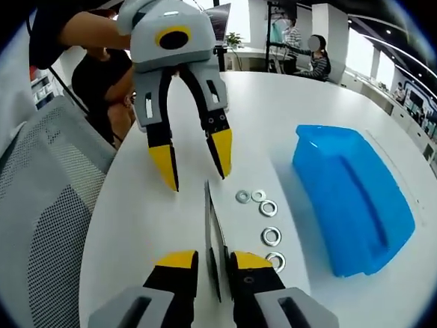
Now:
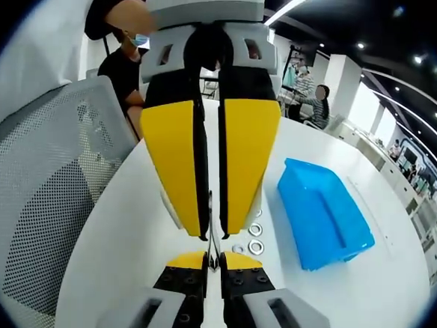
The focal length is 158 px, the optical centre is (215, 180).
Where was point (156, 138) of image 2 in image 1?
moved
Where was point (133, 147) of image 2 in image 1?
[114, 154]
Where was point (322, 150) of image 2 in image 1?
[332, 105]
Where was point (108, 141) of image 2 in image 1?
[87, 161]
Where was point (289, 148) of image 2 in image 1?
[295, 108]
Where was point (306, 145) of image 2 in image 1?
[313, 100]
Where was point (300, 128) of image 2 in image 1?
[301, 82]
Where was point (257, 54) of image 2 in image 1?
moved
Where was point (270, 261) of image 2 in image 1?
[294, 273]
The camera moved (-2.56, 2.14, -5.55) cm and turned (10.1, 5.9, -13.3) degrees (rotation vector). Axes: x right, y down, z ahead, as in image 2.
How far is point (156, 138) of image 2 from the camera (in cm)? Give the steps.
In image 1: it moved, so can't triangulate
Estimated depth ≈ 4.9 cm
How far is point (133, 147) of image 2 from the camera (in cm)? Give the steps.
In image 1: (114, 154)
Lens distortion: too large to triangulate
Estimated depth ≈ 27.9 cm
